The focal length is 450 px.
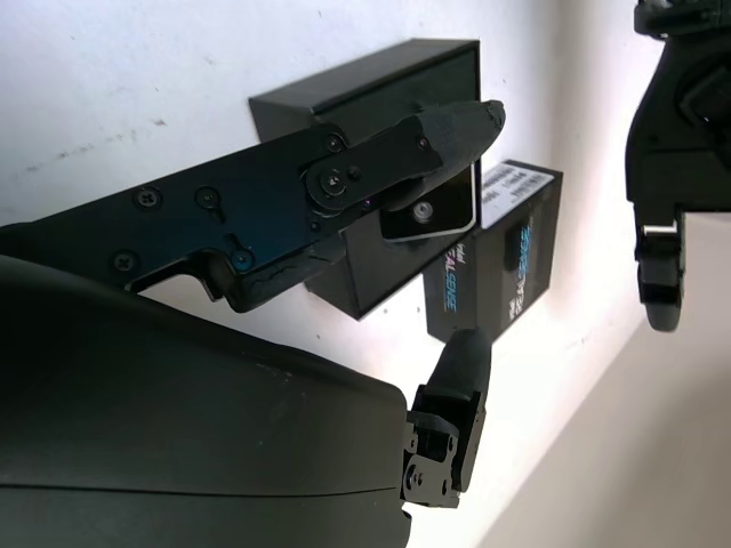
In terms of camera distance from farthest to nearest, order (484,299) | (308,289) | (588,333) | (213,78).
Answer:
(588,333) > (484,299) > (308,289) > (213,78)

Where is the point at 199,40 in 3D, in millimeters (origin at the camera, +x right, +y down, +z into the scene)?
(-55, -74, 139)

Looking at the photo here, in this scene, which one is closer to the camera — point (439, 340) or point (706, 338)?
point (439, 340)

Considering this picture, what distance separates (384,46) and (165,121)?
9.8 centimetres

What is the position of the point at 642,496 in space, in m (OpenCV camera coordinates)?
(0.450, 0.372, 0.748)

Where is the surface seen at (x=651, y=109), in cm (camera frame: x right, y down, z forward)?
(13.4, -8.1, 21.6)

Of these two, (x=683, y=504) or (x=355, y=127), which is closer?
(x=355, y=127)

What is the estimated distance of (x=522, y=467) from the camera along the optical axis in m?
0.559

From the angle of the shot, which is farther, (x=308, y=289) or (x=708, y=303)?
(x=708, y=303)

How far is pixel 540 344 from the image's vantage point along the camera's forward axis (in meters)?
0.444

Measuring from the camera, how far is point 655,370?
87.4 cm

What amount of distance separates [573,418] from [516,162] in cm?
51.2

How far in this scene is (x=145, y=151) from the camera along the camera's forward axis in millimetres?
140

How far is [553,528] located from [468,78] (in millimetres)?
798

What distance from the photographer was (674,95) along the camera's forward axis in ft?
0.679

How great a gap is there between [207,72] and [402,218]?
84mm

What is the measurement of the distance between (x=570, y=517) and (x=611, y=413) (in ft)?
0.689

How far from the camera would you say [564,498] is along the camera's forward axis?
0.769 m

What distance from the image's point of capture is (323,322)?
0.220 meters

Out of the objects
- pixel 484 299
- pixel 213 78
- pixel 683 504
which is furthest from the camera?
pixel 683 504

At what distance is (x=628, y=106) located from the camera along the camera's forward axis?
0.390 meters

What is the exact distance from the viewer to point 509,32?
0.244m

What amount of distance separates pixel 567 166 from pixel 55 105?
329 millimetres
